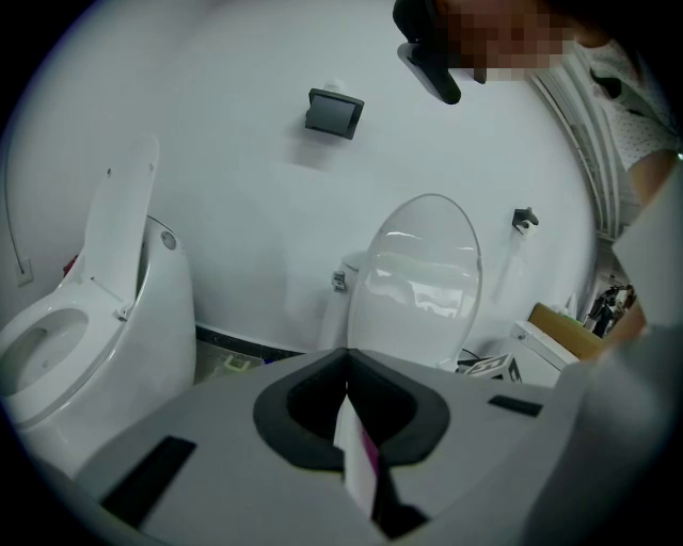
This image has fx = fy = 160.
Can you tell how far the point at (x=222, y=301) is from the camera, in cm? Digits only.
60.6
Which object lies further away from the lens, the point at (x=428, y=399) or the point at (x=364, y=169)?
point at (x=364, y=169)
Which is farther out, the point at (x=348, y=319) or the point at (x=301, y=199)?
point at (x=301, y=199)
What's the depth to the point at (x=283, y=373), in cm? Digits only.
6.8
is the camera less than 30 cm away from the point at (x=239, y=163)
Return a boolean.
False
